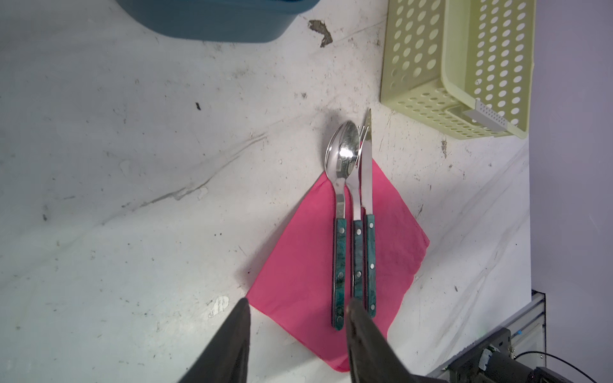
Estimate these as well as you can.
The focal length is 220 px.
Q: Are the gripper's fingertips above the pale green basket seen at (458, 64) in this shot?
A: Nope.
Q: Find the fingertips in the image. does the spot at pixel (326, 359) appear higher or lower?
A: In the image, the spot at pixel (326, 359) appears lower than the fingertips.
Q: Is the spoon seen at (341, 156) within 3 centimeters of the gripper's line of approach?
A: Nope
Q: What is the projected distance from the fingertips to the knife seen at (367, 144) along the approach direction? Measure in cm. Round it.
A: 19 centimeters more.
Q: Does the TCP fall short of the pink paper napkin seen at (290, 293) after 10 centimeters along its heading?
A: Nope
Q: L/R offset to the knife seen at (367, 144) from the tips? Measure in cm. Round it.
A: From here, 8 centimeters right.
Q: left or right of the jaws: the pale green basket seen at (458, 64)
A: Hmm, right.
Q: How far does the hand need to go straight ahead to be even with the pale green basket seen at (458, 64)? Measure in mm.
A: 344 millimeters from the fingertips.
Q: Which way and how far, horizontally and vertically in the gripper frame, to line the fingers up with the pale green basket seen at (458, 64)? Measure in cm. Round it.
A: Move the gripper 27 centimeters right and 10 centimeters up.
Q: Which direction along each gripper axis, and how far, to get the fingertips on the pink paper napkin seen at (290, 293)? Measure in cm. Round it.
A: The hand-frame displacement from the fingertips to the pink paper napkin seen at (290, 293) is 1 centimeter left, 9 centimeters down and 9 centimeters forward.
